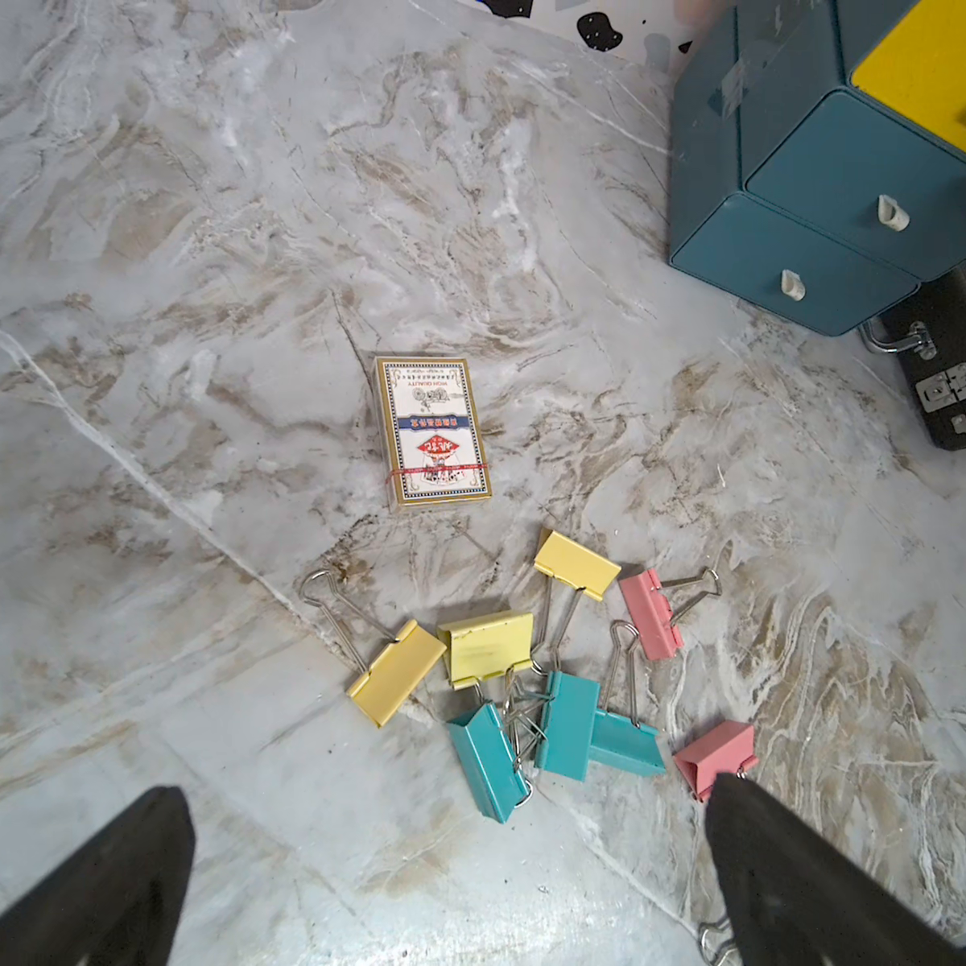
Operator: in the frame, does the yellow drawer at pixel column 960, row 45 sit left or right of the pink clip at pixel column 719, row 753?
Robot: right
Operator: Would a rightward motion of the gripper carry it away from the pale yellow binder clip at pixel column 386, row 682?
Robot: yes
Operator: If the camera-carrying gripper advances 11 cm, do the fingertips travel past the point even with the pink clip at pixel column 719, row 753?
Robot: no
